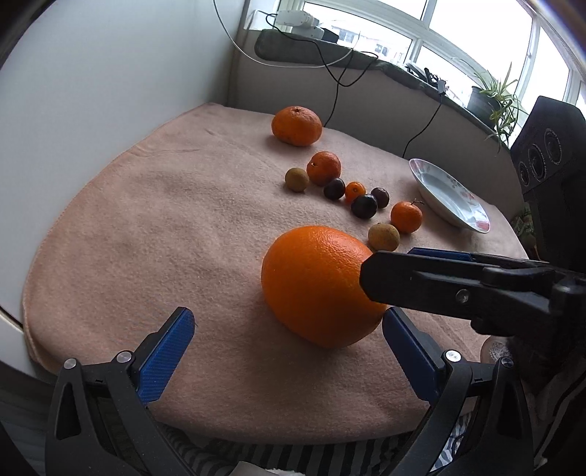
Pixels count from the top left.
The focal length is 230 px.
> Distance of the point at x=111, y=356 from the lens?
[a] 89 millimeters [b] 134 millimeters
a
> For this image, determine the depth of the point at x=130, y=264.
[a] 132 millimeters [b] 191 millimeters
a
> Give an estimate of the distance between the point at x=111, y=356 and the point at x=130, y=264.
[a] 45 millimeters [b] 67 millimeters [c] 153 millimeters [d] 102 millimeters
b
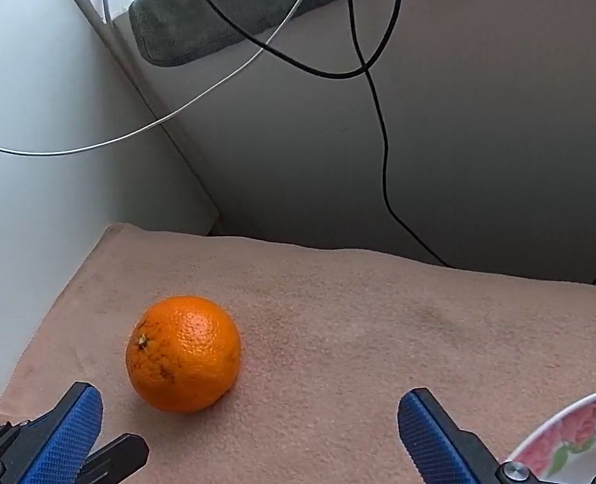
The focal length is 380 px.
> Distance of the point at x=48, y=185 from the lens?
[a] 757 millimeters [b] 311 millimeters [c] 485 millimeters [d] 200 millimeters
b
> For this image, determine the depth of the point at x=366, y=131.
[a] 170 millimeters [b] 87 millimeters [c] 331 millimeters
c
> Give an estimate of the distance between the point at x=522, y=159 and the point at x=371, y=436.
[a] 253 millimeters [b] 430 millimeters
a
